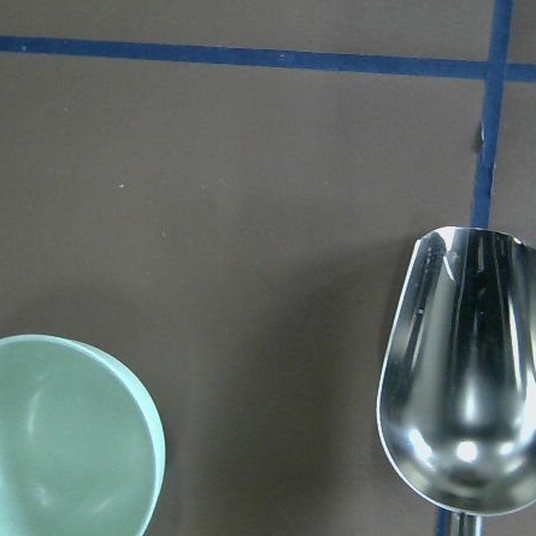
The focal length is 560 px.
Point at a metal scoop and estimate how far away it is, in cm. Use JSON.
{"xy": [476, 406], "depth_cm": 29.3}
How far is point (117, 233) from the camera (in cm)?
34.5
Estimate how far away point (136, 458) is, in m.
0.340
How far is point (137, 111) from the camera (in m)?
0.342
